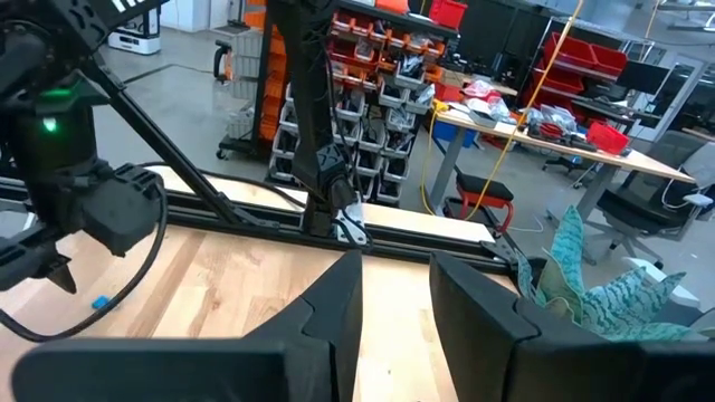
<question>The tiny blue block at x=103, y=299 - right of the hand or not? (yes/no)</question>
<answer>No</answer>
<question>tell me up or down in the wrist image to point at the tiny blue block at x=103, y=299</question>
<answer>down</answer>
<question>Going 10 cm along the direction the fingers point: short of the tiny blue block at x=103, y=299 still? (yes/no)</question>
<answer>Yes</answer>
